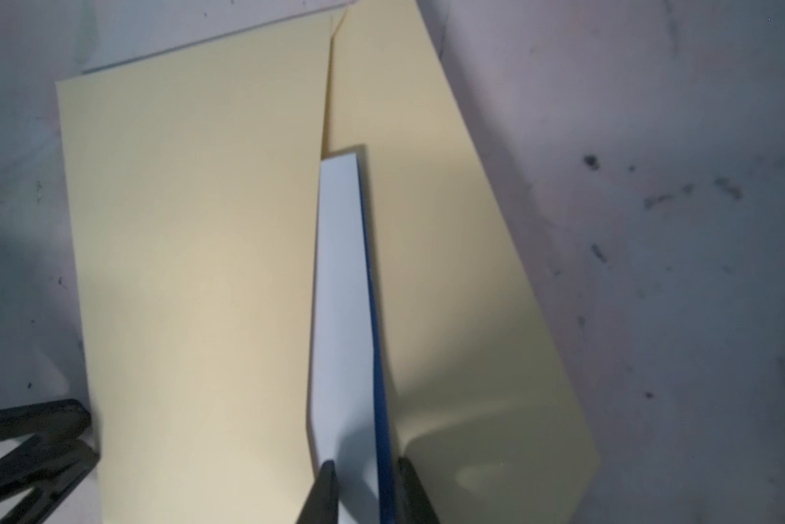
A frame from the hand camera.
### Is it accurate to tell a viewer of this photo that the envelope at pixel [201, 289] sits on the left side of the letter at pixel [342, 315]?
yes

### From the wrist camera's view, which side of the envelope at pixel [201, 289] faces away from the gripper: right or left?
left

